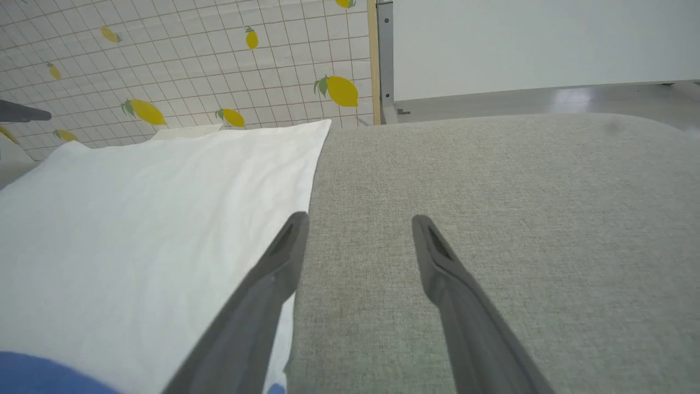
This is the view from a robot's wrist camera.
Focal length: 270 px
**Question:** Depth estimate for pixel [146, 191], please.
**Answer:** 24.2 cm

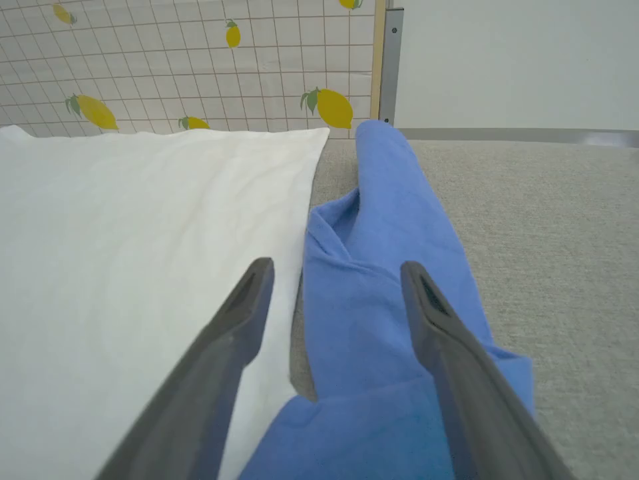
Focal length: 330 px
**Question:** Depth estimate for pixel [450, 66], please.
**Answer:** 82.2 cm

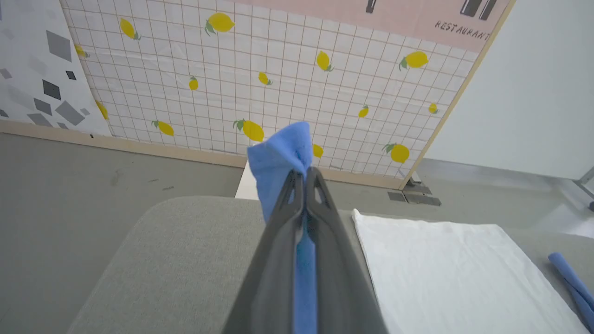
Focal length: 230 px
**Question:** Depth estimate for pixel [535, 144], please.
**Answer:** 107.4 cm

